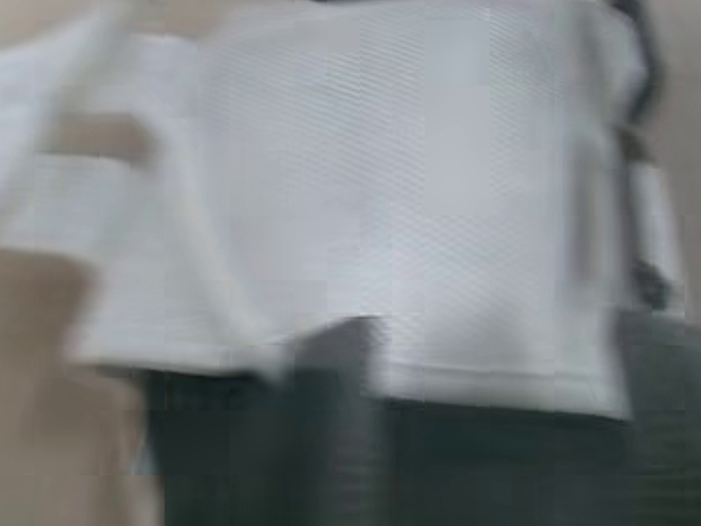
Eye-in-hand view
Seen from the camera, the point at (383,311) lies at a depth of 122mm.
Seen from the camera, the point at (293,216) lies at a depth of 136mm.
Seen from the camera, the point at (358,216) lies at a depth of 135mm.
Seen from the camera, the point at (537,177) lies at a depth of 135mm.
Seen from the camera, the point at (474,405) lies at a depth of 115mm.
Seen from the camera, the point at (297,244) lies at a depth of 132mm.
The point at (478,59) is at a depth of 149mm.
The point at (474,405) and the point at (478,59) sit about 68mm from each other.
